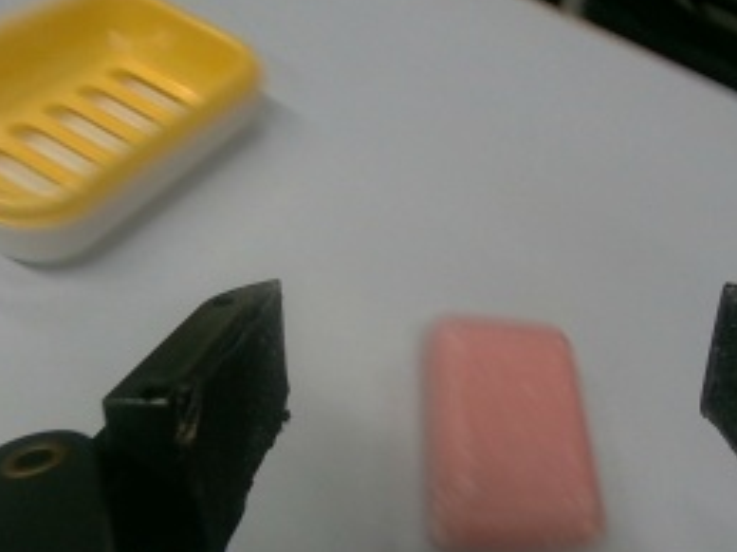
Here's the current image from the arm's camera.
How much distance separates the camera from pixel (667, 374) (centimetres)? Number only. 25.1
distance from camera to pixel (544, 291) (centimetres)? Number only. 26.9
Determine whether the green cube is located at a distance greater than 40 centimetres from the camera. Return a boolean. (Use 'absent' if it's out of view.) absent
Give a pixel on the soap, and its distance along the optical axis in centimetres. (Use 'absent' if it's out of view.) (513, 433), 19.1 centimetres
